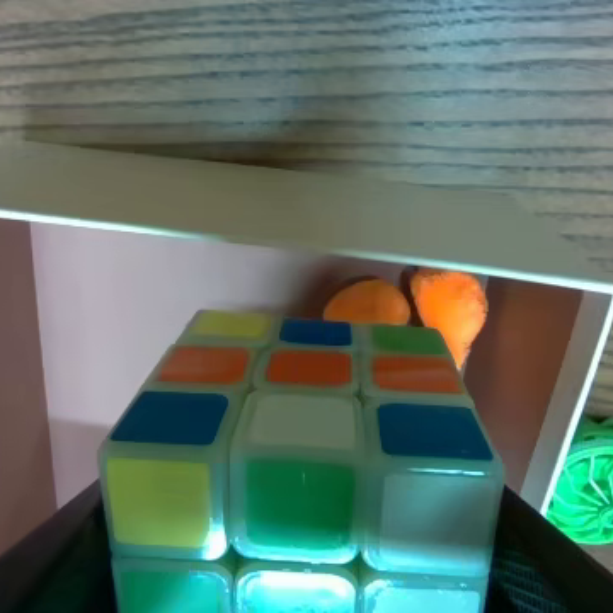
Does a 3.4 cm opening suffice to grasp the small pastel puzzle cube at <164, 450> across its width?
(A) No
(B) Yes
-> (B)
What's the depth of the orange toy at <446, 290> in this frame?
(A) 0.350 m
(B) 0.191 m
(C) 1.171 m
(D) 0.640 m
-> (B)
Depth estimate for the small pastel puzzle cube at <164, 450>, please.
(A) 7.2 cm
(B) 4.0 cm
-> (A)
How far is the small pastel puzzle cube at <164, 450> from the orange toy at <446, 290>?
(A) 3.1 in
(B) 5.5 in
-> (B)
